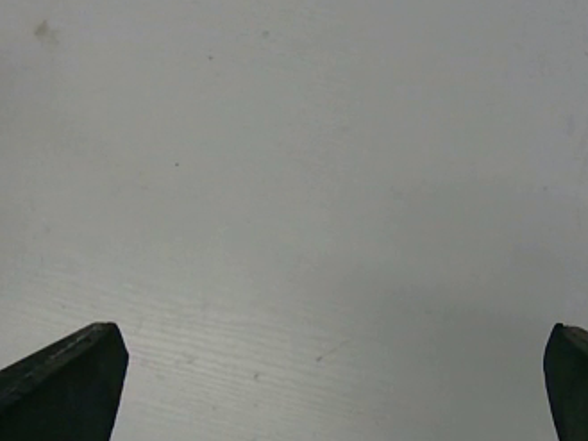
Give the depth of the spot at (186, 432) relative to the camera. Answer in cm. 37.4 centimetres
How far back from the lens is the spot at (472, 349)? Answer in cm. 38.7 centimetres
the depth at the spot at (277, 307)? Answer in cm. 39.6 centimetres
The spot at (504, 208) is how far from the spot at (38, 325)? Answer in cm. 27.6 centimetres
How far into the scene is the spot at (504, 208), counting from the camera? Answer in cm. 41.5 centimetres
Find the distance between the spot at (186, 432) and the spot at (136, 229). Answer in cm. 11.9 centimetres
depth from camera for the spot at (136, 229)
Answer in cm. 41.3 centimetres
